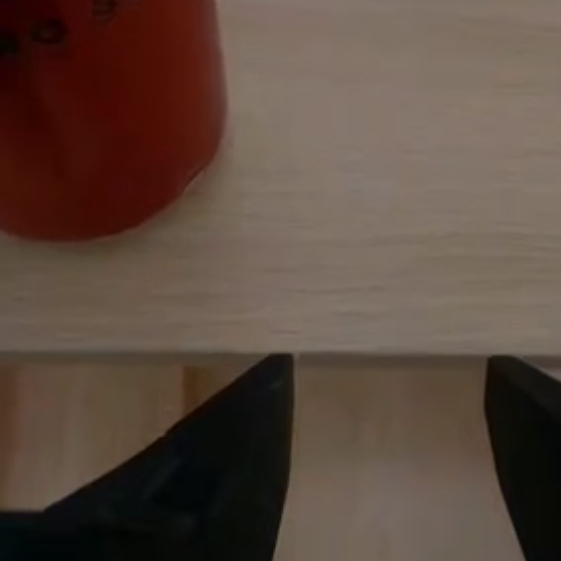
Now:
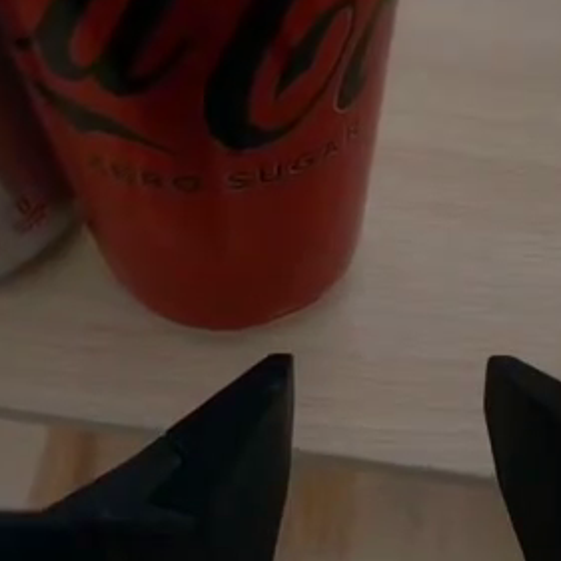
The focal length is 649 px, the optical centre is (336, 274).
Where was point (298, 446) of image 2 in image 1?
[188, 342]
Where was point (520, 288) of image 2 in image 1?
[418, 153]
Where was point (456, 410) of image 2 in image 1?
[356, 286]
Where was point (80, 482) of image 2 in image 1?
[2, 420]
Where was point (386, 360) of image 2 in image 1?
[278, 242]
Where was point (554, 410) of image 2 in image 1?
on the gripper
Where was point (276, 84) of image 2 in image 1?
out of view
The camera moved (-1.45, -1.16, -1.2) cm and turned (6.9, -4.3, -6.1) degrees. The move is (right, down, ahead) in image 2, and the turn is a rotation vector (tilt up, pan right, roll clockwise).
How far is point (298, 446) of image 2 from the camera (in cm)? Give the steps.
In image 1: (188, 342)
Lens distortion: small
Corrected for the turn = (188, 342) rotated by (-6.9, 4.3, 6.1) degrees = (226, 407)
Disparity in x = 226 − 298 = -72 px
Pixels from centre = 226 − 336 = -110 px
Depth = (focal length × move right − pixels from centre × move ahead) ÷ disparity = (649 × (-1.45) − (-110) × (-1.2)) ÷ (-72) = (-941.05 − 132) ÷ (-72) = -1073.05 ÷ (-72) = 14.9 cm
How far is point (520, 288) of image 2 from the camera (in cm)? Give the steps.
In image 1: (418, 153)
Lens distortion: small
Corrected for the turn = (418, 153) rotated by (-6.9, 4.3, 6.1) degrees = (475, 243)
Disparity in x = 475 − 520 = -45 px
Pixels from centre = 475 − 336 = 139 px
Depth = (focal length × move right − pixels from centre × move ahead) ÷ disparity = (649 × (-1.45) − 139 × (-1.2)) ÷ (-45) = (-941.05 − (-166.8)) ÷ (-45) = -774.25 ÷ (-45) = 17.2 cm
